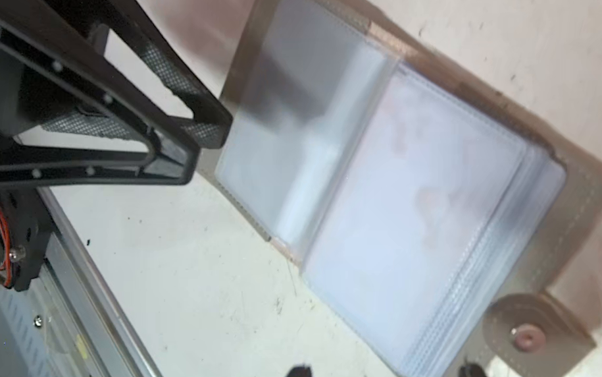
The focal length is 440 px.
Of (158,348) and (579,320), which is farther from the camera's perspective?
(158,348)

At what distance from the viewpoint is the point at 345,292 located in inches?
7.03

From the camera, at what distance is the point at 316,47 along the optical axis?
17.8cm

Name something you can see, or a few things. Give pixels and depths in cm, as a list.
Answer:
- white credit card (432, 181): 14.8 cm

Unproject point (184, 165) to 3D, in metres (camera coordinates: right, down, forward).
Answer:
(-0.038, -0.008, 0.160)

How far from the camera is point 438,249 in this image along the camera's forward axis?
0.490 ft

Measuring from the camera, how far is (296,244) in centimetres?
19.8

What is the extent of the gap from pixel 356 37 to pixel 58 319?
12.42 inches

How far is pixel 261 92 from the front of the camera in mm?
201

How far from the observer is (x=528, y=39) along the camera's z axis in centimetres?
12.9

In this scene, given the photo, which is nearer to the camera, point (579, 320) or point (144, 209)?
point (579, 320)

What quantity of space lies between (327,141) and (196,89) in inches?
2.10

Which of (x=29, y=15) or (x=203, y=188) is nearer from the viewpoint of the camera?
(x=29, y=15)

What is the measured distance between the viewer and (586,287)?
0.418 ft

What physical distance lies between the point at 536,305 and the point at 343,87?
0.100 meters

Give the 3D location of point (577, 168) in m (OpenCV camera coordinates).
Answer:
(0.086, -0.005, 0.124)

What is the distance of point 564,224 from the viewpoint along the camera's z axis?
0.423 ft

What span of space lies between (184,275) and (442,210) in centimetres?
17.0
